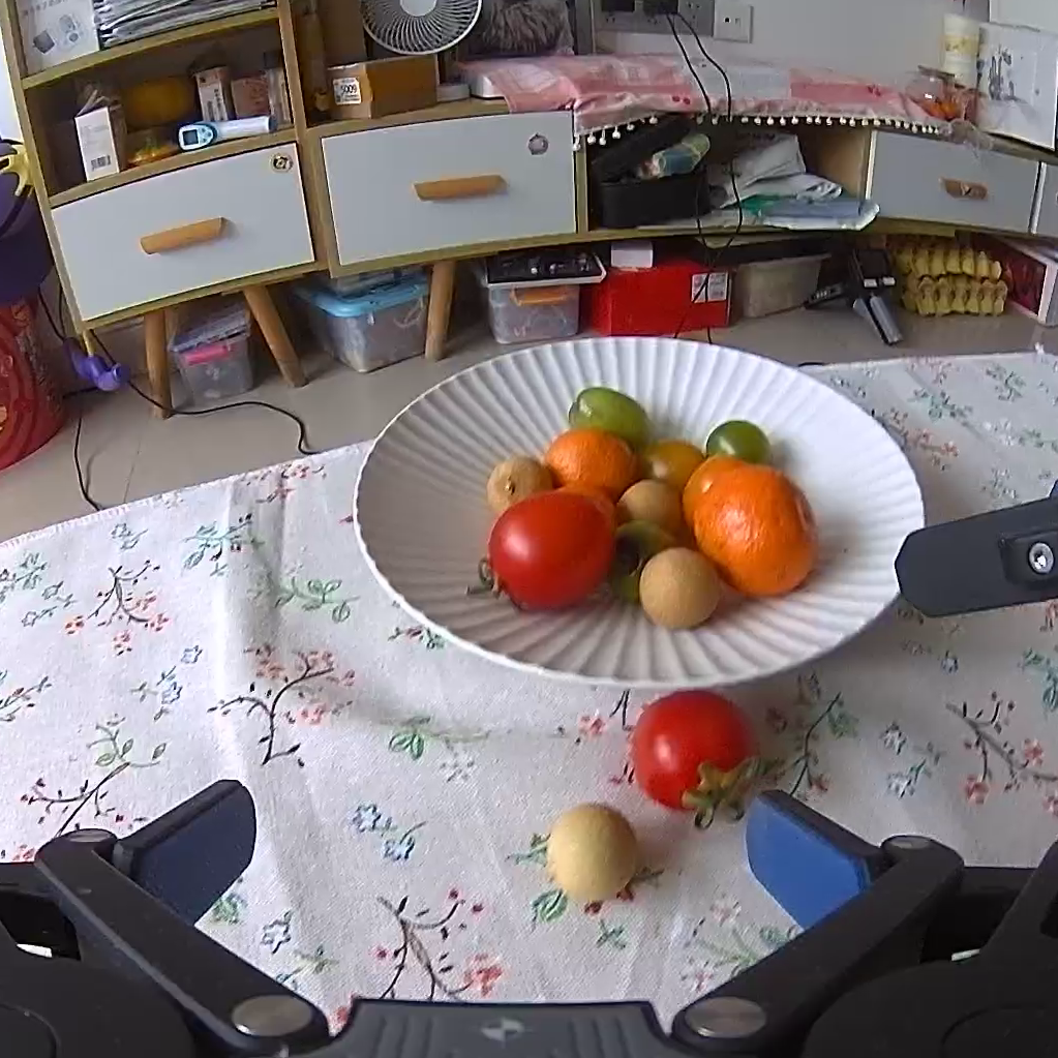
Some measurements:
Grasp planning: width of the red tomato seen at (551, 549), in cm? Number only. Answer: 4.0
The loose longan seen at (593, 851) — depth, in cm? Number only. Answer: 19.2
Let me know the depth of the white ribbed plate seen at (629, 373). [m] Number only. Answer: 0.341
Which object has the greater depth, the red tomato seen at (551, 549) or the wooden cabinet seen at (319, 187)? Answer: wooden cabinet
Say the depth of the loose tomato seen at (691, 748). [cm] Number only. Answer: 20.3
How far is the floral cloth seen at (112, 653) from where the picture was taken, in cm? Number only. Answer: 28.5
